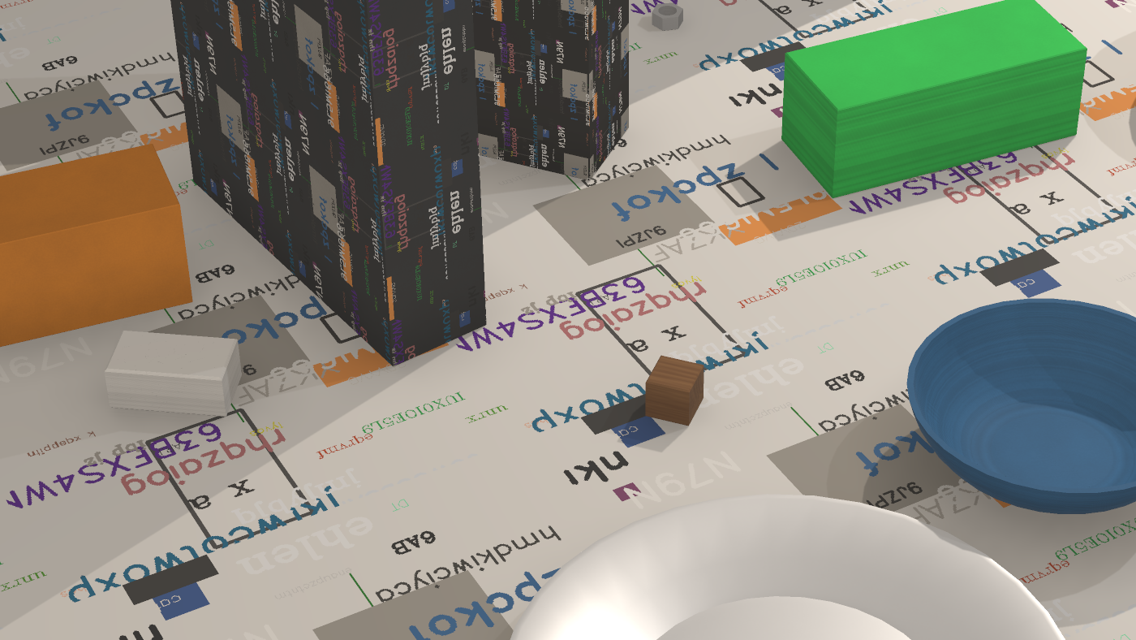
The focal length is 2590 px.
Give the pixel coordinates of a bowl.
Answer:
(1033, 403)

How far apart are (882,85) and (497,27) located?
0.201 m

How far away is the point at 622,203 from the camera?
135.7 centimetres

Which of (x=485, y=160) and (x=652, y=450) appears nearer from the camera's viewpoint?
(x=652, y=450)

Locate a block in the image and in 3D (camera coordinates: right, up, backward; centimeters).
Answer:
(931, 95), at (18.9, 11.6, -134.2)

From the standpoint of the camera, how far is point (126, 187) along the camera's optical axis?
127.0cm

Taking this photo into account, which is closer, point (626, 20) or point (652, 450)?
point (652, 450)

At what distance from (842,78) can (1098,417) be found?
0.800ft

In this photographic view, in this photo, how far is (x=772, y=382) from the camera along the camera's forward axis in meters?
1.239

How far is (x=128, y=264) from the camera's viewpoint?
126.8 centimetres

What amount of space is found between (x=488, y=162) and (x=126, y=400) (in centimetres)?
26.3

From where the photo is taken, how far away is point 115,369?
3.989ft

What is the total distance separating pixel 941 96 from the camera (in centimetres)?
134.5

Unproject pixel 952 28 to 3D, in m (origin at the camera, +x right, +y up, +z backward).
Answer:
(0.205, 0.156, -1.383)

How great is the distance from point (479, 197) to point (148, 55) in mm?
332

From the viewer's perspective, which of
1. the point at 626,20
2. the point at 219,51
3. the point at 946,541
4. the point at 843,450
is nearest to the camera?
the point at 946,541

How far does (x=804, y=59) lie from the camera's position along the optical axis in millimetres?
1361

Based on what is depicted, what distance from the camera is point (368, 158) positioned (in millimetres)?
1184

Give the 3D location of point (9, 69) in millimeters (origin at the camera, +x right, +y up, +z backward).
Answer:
(-317, 142, -1469)
